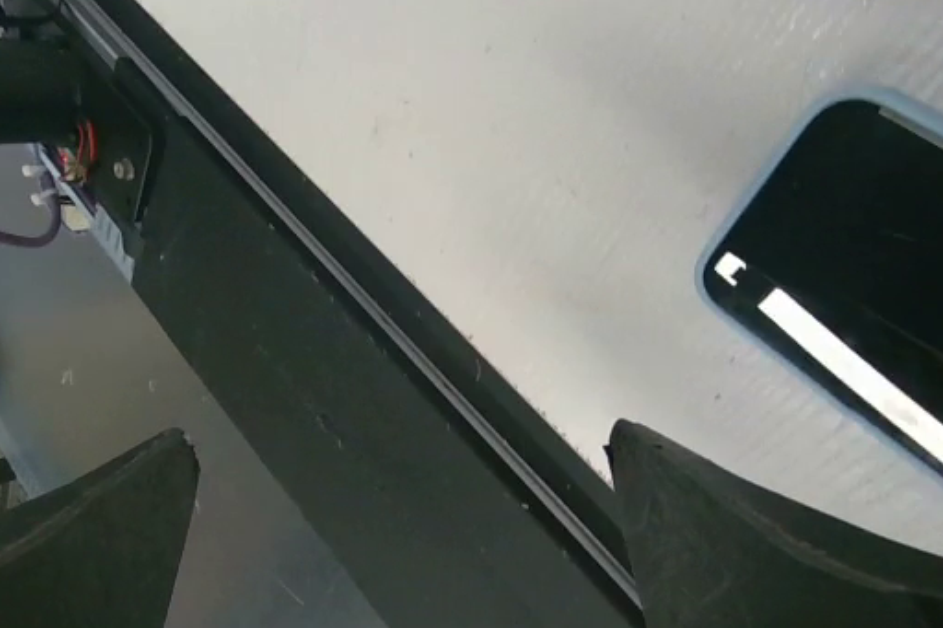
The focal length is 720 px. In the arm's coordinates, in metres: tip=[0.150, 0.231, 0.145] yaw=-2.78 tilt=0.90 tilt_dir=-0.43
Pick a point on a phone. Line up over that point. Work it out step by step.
Phone: at (855, 260)
Spot straight below the gripper: (665, 319)
Gap right in the picture: about 0.056 m
Gap up in the picture: about 0.028 m
Picture right, in the arm's axes = (cos(yaw), sin(yaw)) = (cos(-2.78), sin(-2.78)) = (-0.935, -0.354)
Picture up, in the arm's axes = (-sin(yaw), cos(yaw)) = (0.354, -0.935)
Move = gap right * picture right + gap up * picture up = 0.056 * (-0.935, -0.354) + 0.028 * (0.354, -0.935) = (-0.042, -0.046) m
New position = tip + move = (0.150, 0.231) + (-0.042, -0.046) = (0.108, 0.185) m
Length of the move = sqrt((-0.042)^2 + (-0.046)^2) = 0.062 m
Lined up to begin with (within 0.02 m)? 0.062 >= 0.02, so no
